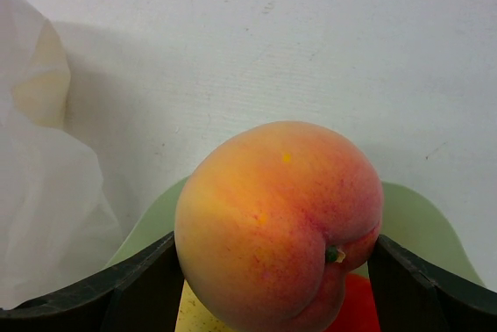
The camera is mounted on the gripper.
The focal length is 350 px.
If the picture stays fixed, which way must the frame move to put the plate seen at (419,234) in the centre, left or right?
right
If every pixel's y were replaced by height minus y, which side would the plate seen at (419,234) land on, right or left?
right
